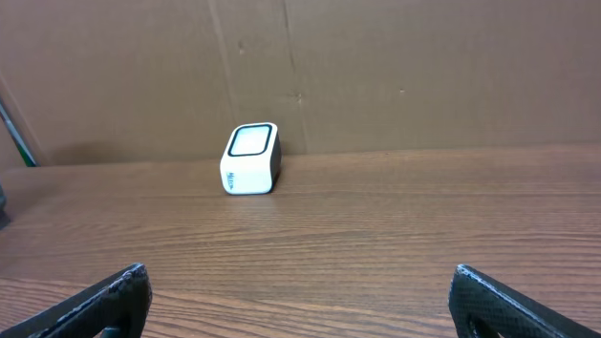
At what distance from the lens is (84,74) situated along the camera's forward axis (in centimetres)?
70.8

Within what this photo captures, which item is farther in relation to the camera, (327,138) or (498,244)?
(327,138)

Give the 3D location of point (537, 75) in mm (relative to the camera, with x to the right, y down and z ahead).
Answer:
(384, -151, 500)

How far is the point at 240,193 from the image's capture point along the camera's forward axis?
1.764ft

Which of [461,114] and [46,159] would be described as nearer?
[461,114]

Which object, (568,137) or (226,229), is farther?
(568,137)

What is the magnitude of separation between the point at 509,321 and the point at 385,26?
1.759 feet

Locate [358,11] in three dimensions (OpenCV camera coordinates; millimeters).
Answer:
(98, -265, 520)

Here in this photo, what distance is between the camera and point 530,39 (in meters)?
0.481

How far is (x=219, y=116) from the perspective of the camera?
0.673 meters

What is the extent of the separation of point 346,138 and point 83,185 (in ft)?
1.933

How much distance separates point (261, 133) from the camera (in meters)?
0.564

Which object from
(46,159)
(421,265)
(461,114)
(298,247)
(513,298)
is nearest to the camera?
(513,298)

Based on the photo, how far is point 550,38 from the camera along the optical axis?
47.4cm

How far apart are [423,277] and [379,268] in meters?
0.045

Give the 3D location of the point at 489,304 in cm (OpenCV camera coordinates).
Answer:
(4.6, 3.3, 7.5)

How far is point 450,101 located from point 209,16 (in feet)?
1.543

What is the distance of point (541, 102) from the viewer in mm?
515

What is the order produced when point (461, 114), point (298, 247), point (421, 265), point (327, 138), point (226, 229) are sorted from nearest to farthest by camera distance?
point (421, 265) → point (298, 247) → point (226, 229) → point (461, 114) → point (327, 138)

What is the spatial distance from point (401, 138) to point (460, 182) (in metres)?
0.156

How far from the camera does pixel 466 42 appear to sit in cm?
50.2

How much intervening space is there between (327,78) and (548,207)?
0.392 metres

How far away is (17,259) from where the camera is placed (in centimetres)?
45.8
